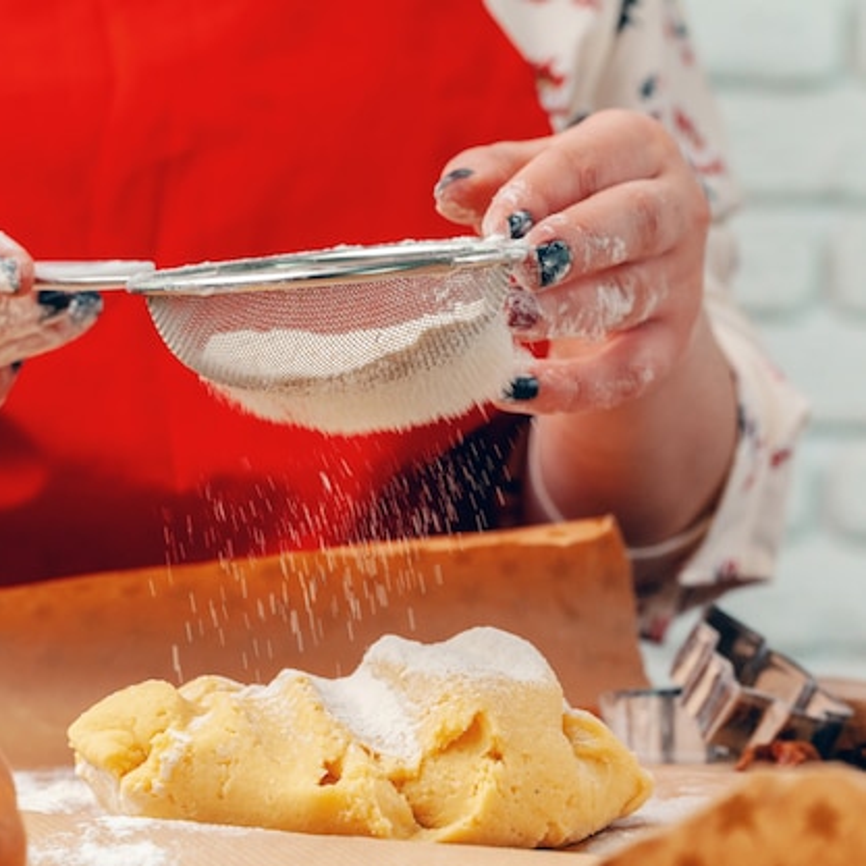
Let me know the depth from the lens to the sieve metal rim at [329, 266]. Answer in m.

0.687 metres

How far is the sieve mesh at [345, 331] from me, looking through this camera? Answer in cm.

71.8 centimetres

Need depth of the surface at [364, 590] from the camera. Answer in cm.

88.6 centimetres

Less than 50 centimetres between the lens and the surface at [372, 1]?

no

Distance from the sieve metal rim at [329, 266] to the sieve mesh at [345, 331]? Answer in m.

0.036 metres

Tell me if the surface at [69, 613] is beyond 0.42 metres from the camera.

yes

